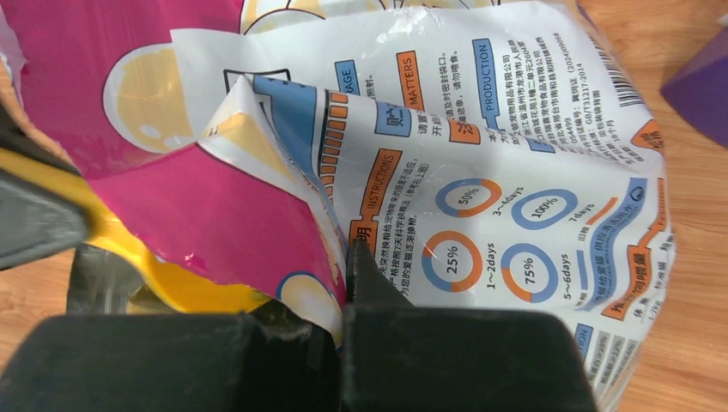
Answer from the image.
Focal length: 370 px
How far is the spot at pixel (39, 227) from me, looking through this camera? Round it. 14 centimeters
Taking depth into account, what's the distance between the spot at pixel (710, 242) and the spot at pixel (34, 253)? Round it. 43 centimeters
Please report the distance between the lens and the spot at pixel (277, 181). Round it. 10 centimeters
